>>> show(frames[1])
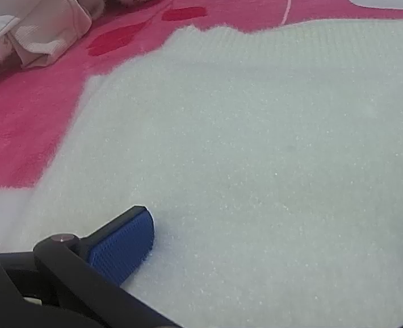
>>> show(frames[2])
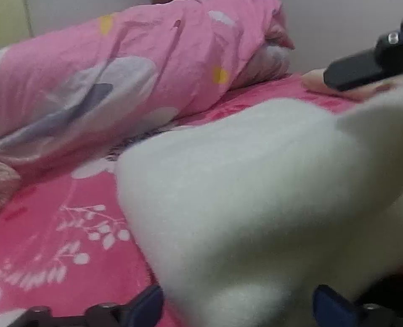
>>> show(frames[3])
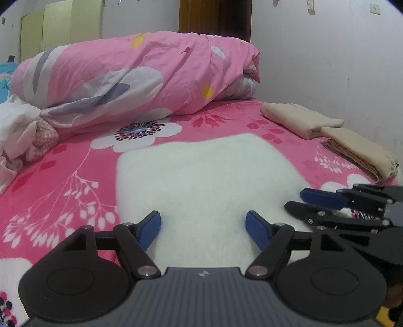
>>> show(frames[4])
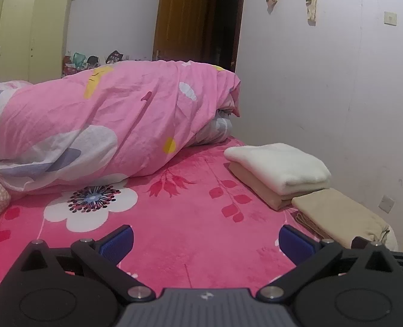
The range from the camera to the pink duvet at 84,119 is 0.496 meters.
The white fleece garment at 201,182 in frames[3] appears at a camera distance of 0.190 meters.
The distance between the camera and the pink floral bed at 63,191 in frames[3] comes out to 0.255 meters.
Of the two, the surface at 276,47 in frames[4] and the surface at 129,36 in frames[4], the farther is the surface at 129,36 in frames[4].
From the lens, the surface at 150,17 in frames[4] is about 2.173 meters away.
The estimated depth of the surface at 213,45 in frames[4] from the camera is 2.431 meters.
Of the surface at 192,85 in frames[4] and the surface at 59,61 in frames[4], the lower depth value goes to the surface at 192,85 in frames[4].
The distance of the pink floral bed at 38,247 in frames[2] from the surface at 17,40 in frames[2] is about 2.156 meters.
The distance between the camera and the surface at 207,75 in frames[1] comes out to 0.220 meters.
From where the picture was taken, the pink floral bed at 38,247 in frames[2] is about 0.310 meters away.
